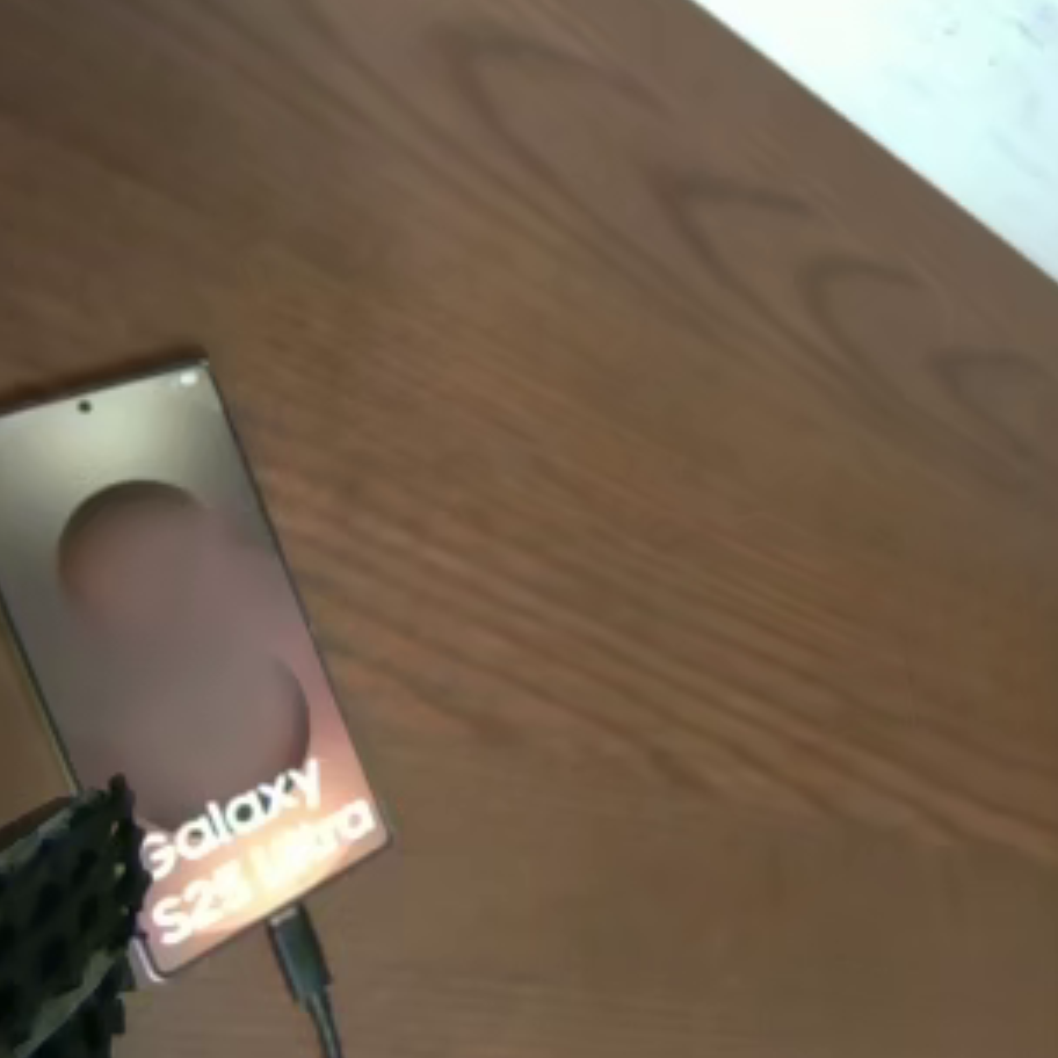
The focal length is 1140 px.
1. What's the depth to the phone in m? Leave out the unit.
0.321
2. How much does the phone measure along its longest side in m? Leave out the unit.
0.162
